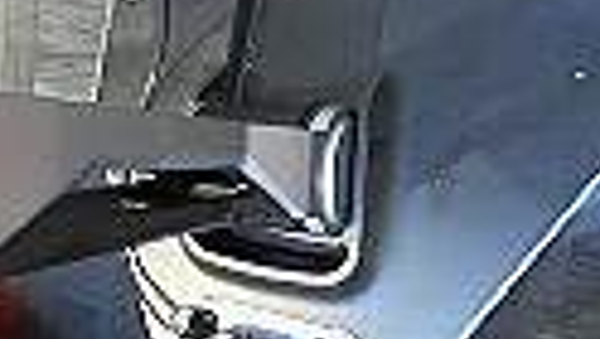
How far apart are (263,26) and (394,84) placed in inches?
9.00

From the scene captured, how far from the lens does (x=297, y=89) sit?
1.826 ft

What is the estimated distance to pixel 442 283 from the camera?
0.428 m

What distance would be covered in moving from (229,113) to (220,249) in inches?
7.07

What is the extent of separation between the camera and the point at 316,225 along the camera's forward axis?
0.391 m

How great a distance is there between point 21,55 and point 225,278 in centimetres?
102.6

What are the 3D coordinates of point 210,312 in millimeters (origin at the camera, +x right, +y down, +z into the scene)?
(-112, 179, 542)

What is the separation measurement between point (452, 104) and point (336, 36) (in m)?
0.189

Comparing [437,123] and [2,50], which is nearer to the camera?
[437,123]

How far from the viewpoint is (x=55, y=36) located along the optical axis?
1.109m

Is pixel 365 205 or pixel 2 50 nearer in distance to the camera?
pixel 365 205

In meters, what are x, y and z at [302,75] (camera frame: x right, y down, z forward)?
(0.004, -0.126, 0.558)

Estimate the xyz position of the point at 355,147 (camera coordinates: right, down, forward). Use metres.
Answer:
(0.056, -0.022, 0.424)

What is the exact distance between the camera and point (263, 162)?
1.079 feet

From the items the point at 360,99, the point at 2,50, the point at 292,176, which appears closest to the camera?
the point at 292,176

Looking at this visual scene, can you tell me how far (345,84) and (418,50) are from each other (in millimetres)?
102

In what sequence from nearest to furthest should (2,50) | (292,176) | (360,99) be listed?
(292,176) < (360,99) < (2,50)

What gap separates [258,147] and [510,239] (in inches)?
10.35

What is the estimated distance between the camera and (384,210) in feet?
1.505

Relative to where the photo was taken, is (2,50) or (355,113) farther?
(2,50)

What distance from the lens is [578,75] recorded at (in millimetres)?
393

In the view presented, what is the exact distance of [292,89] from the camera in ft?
1.835

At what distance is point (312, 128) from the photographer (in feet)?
1.260
